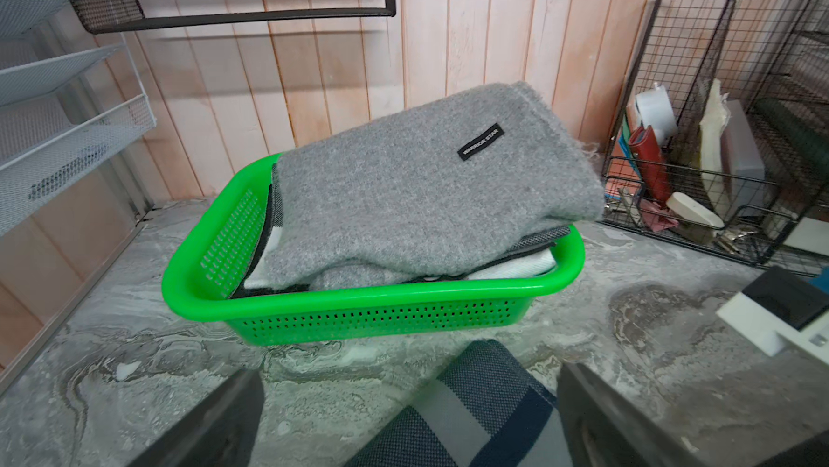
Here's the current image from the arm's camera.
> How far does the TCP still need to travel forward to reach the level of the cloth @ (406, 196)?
0.211m
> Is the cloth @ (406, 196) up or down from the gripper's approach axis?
Down
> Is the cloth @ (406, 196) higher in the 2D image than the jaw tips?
Yes
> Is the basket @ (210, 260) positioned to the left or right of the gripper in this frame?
Left
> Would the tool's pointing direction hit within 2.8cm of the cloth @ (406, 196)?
No
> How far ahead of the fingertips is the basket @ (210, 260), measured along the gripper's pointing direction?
0.186m
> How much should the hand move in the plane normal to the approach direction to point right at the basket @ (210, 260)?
0.196m to the left; 0.103m down
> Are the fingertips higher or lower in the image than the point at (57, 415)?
Higher
